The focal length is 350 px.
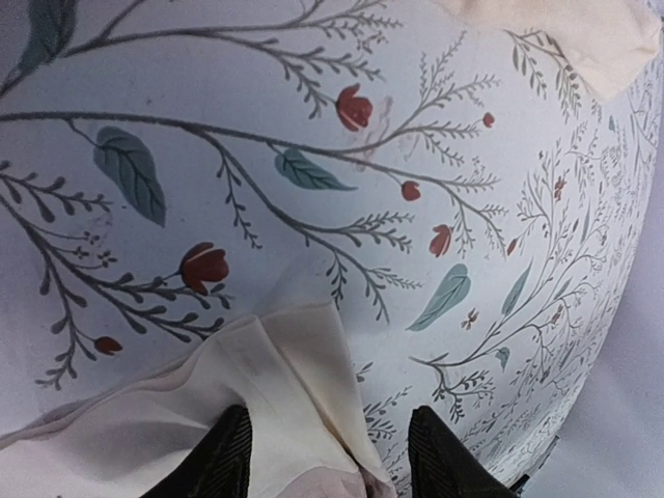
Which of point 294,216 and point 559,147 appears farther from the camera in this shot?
point 559,147

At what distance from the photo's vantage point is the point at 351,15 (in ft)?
0.248

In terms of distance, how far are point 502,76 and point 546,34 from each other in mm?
47

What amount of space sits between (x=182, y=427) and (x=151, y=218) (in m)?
0.059

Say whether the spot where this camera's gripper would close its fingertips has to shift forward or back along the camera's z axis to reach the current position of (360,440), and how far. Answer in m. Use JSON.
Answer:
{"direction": "forward", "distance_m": 0.023}

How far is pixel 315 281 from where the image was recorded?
0.095 metres

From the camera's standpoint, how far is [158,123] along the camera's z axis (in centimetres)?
6.3

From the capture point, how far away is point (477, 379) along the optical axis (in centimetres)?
17.0

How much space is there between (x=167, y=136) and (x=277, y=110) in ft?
0.082

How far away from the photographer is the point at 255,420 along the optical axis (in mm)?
96

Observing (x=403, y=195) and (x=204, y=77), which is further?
(x=403, y=195)

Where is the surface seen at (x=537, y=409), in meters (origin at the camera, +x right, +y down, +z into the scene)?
(0.208, 0.165, 0.284)

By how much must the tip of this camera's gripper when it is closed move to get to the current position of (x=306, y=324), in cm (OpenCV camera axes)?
(-0.6, -3.0, 0.2)

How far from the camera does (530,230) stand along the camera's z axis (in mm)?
151

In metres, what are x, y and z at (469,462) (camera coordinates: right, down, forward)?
(0.030, 0.047, 0.062)

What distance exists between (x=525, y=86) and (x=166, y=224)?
13.9 cm

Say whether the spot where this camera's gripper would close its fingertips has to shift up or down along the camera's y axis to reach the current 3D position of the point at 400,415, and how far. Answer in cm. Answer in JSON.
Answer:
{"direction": "down", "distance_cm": 2.3}

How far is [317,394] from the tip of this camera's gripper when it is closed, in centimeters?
1.1

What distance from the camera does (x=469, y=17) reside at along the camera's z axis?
86 mm

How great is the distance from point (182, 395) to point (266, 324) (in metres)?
0.030

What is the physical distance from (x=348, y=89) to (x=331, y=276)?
0.050 meters

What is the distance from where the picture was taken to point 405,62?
0.088 metres

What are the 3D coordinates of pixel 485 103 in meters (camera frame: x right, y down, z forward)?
(0.055, -0.049, 0.109)

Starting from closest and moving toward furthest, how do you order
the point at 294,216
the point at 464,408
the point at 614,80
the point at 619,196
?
the point at 294,216 < the point at 614,80 < the point at 464,408 < the point at 619,196

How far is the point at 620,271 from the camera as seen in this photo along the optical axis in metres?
0.324

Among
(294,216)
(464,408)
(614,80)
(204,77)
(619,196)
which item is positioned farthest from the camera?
(619,196)
